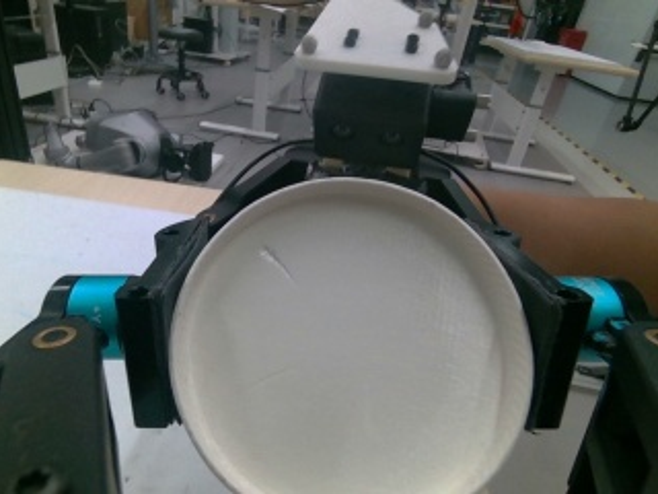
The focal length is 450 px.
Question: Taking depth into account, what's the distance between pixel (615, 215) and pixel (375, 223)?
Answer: 30.0 cm

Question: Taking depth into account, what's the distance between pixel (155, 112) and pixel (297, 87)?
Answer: 115.4 cm

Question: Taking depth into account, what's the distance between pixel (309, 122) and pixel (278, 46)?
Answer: 62.1 cm

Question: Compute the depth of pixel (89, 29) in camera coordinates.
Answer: 355.6 cm

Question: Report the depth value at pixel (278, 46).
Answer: 315.2 cm

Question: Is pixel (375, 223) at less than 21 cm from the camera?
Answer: yes

